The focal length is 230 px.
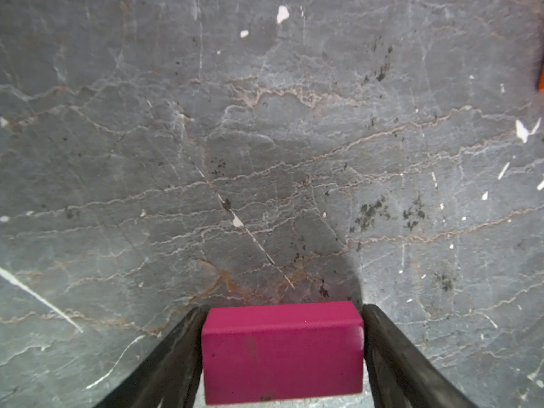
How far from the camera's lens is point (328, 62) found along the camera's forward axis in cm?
8.7

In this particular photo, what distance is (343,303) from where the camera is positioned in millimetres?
96

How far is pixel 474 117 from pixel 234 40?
10.3 centimetres

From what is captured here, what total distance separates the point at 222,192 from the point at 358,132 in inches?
2.35

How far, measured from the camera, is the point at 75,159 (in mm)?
91

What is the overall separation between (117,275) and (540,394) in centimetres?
20.1

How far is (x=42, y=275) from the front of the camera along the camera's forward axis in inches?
3.78

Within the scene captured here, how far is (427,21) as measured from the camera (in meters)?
0.09

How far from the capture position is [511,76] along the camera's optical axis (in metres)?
0.09

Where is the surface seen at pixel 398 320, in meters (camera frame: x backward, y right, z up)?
(-0.101, 0.057, -0.048)

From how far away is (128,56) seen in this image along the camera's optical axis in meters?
0.09

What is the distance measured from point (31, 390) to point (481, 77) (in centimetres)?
22.2

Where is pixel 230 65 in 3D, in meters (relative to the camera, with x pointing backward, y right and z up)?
(-0.087, -0.016, 0.050)

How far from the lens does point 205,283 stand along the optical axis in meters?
0.10

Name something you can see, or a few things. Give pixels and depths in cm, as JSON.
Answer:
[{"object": "magenta brick", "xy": [283, 353], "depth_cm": 8.5}]
